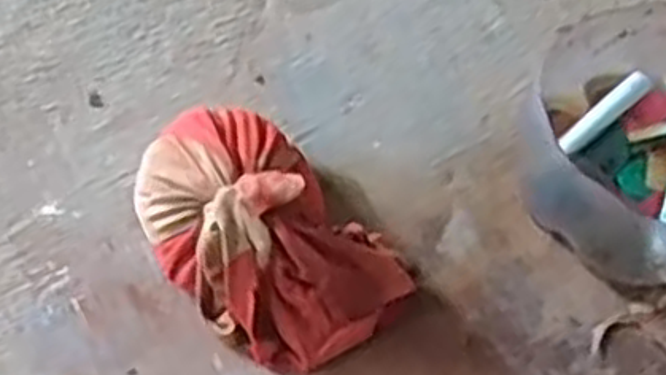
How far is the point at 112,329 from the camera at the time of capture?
832mm

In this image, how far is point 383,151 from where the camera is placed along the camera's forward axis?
948mm

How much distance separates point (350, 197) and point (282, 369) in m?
0.18

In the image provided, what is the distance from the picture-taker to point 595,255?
0.84 meters

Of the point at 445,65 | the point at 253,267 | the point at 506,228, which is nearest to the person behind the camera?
the point at 253,267

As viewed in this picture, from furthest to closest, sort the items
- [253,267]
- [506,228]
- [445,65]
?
[445,65], [506,228], [253,267]

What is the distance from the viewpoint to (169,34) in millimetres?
1015

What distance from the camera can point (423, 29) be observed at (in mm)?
1040

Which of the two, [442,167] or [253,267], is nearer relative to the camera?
[253,267]

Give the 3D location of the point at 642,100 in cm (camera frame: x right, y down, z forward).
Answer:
(28.9, -8.0, 97.9)

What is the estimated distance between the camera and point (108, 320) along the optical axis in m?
0.84

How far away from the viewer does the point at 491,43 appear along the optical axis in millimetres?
1033

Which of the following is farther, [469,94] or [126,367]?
[469,94]

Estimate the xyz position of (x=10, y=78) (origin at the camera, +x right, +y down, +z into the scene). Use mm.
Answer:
(-313, -106, 975)

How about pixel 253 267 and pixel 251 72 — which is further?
pixel 251 72

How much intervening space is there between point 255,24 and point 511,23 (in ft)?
0.84

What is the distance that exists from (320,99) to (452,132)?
0.425ft

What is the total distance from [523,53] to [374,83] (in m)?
0.15

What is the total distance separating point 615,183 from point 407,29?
0.863 feet

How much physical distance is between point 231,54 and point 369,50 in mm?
137

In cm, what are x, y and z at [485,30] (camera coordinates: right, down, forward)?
(15.1, -15.6, 103.8)

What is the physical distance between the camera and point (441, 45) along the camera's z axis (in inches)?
40.52

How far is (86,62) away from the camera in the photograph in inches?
38.95
